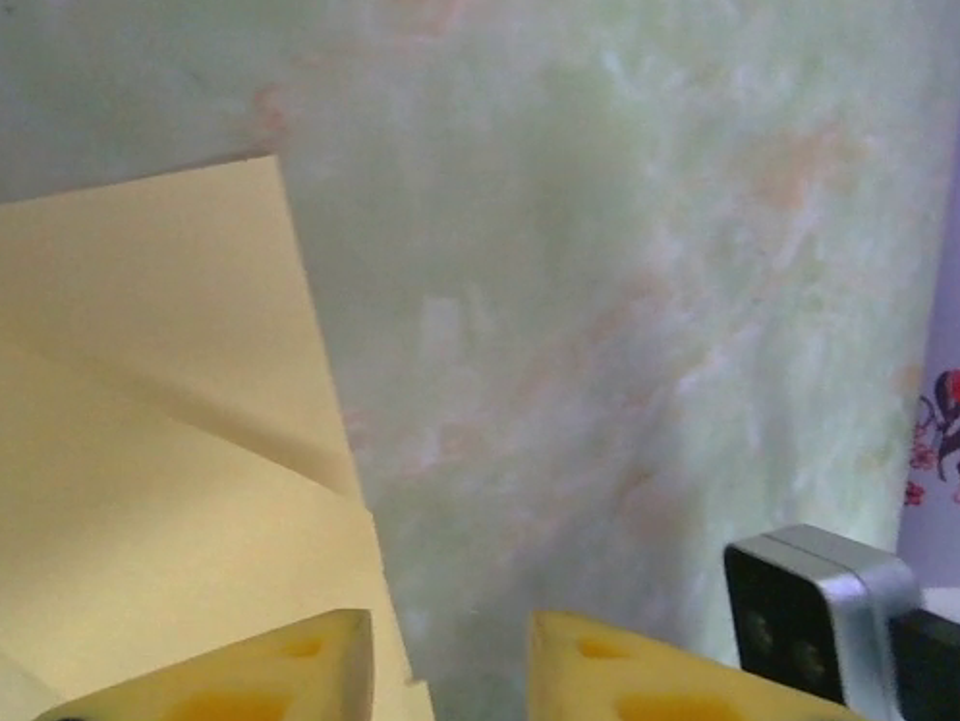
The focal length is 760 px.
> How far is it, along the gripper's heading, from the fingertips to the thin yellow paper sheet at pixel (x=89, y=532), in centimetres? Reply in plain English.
About 1.6 centimeters, forward only.
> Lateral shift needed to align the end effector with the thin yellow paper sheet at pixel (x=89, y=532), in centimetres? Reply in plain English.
From here, 5.4 centimeters to the left.
